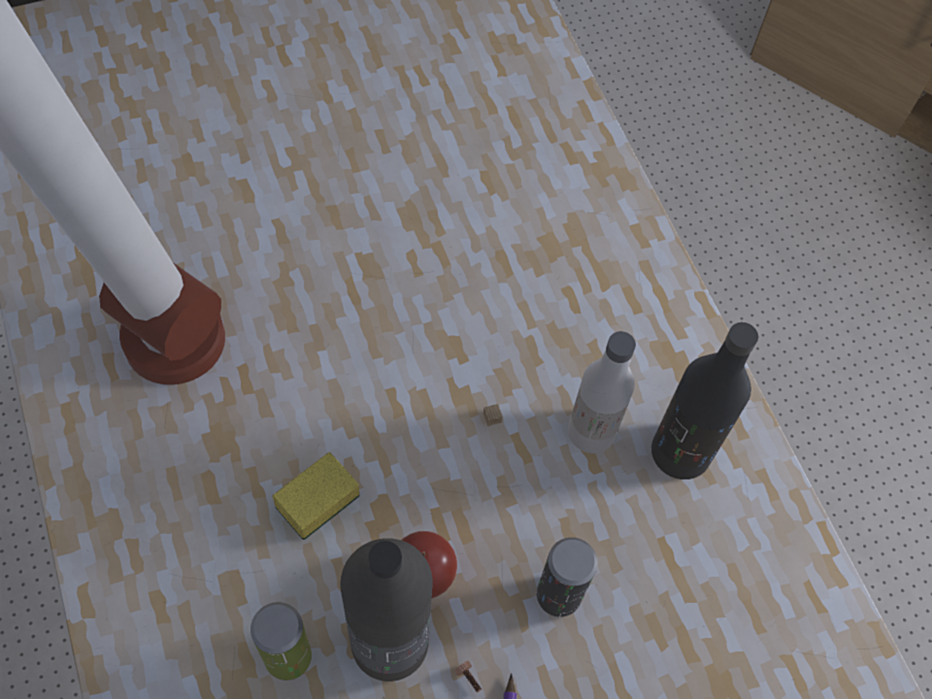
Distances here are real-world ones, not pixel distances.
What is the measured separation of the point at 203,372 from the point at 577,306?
48.9 cm

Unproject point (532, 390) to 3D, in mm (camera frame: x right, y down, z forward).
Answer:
(84, 52, 1465)

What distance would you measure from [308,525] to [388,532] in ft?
0.32

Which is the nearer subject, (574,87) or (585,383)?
(585,383)

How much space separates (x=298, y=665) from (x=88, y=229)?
50.7 centimetres

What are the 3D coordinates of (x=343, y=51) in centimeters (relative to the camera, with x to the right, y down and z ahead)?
(-18.2, -44.1, 171.3)

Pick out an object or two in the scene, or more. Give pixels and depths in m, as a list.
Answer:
- cube [492, 415]: 1.426 m

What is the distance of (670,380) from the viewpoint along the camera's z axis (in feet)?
4.86

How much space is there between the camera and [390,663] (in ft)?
3.97

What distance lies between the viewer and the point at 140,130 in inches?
64.11

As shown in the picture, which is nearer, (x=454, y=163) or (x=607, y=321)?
(x=607, y=321)

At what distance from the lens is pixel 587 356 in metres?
1.49

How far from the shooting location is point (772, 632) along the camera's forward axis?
133.3 centimetres

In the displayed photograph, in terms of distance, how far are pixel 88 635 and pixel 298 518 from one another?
0.868 ft

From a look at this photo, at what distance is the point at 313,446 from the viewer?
1.42 m

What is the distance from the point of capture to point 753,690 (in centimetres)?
130.1

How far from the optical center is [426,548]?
1.29 m
